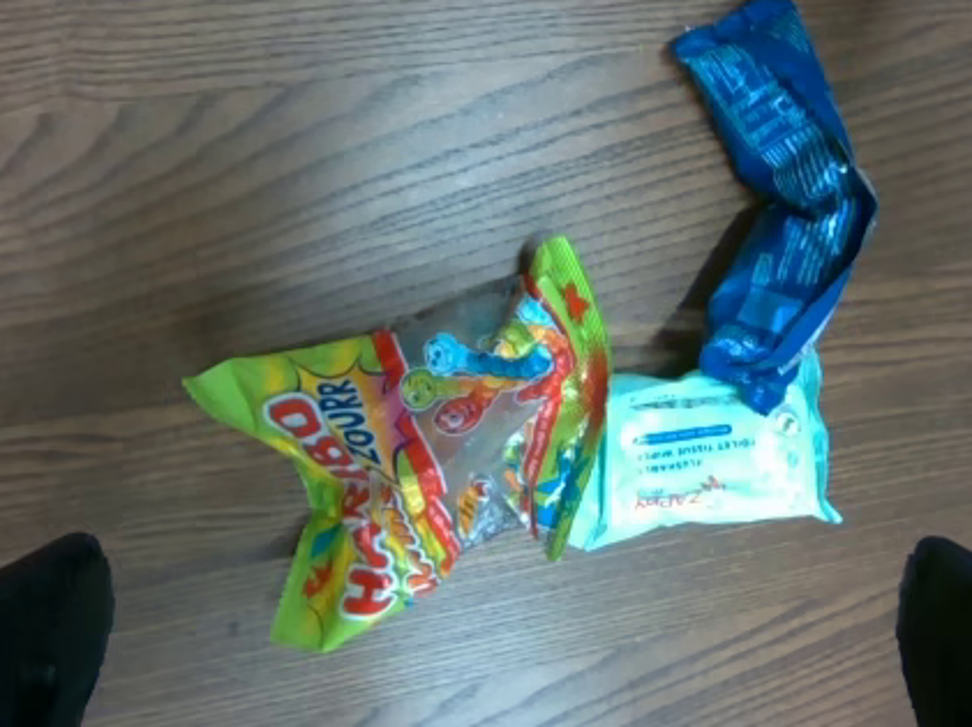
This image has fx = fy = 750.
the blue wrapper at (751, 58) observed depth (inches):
12.5
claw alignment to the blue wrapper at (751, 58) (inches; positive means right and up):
[4.3, 1.2]
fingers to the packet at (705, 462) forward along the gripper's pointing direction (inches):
7.8
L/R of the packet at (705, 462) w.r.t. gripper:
right
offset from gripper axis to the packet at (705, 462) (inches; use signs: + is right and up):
[3.7, -5.3]
